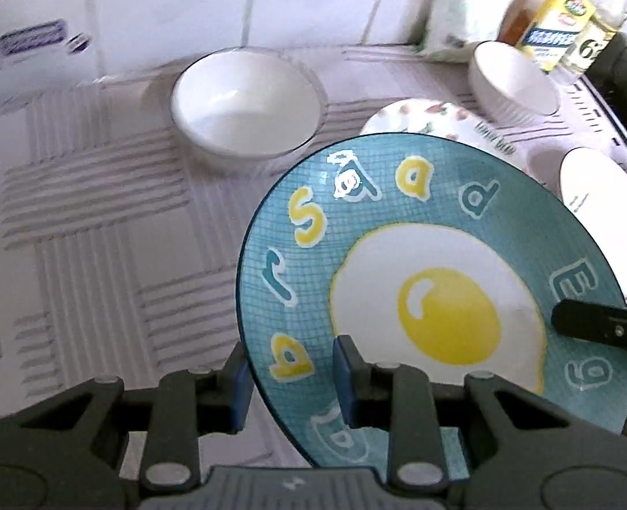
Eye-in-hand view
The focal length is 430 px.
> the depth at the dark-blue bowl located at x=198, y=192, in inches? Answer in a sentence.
I can't answer that: there isn't a dark-blue bowl in the photo.
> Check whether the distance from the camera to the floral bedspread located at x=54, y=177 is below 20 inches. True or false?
I can't find the floral bedspread in this picture.
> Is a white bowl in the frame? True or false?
True
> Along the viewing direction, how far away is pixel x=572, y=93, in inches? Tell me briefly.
Depth: 22.2 inches.
